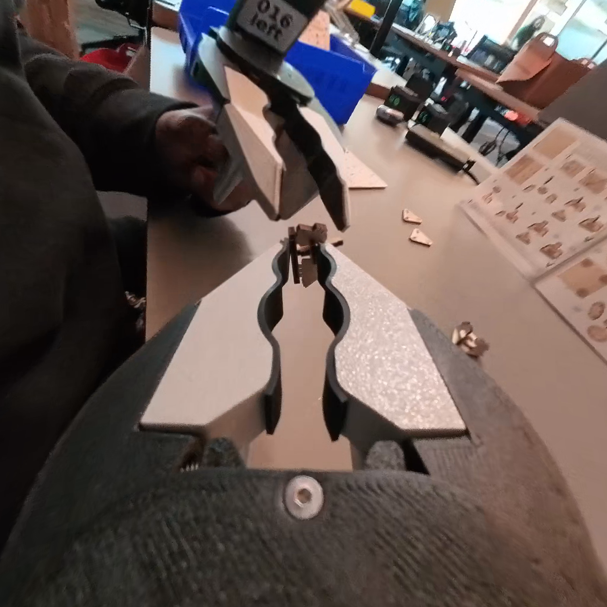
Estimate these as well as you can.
> Depth estimate for the surface at (275, 350), please. In centimeters, please. Digits only.
8.2
> What's the depth to the surface at (570, 384)? In centimeters, please. Digits only.
30.7
> Give me the range from the camera to the surface at (483, 304). In centimeters, please. Digits only.
34.3
> Work out how far the surface at (194, 357) is from the camera's viewpoint. In centimeters, please. Digits only.
8.0
